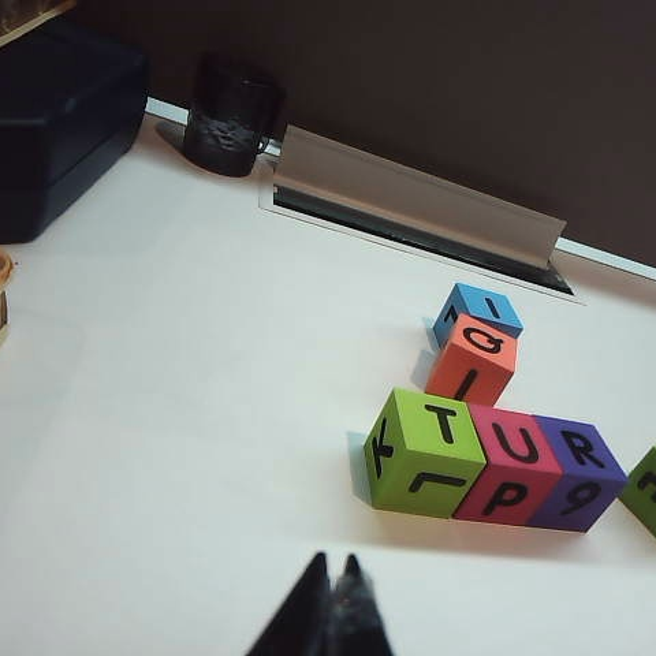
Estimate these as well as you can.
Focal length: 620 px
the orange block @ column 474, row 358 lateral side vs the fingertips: right
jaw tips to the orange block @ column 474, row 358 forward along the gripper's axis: 12.4 in
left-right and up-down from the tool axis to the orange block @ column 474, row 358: right by 2.5 in, then down by 6.1 in
